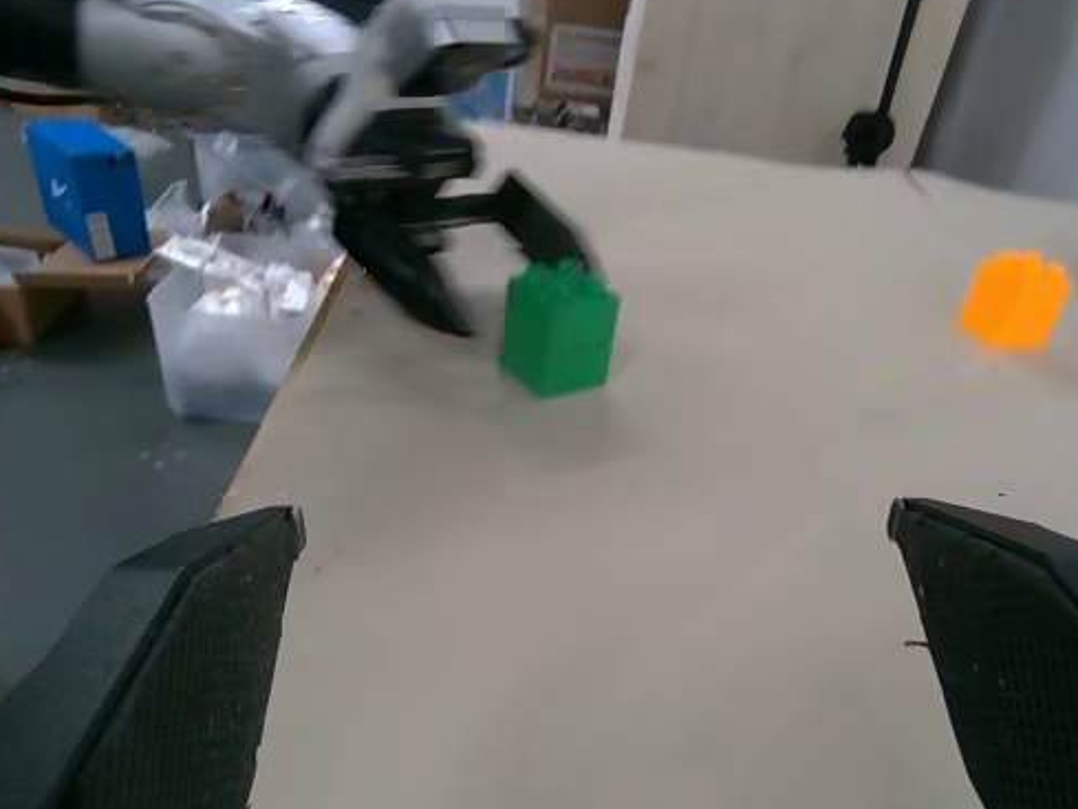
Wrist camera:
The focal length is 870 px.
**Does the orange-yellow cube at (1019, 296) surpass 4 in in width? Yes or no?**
no

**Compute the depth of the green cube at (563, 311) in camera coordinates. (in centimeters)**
32.4 cm

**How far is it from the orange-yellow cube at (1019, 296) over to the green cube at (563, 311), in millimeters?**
261 mm

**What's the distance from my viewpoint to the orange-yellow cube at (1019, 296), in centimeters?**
44.2 cm

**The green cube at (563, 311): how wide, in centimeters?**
4.3 cm

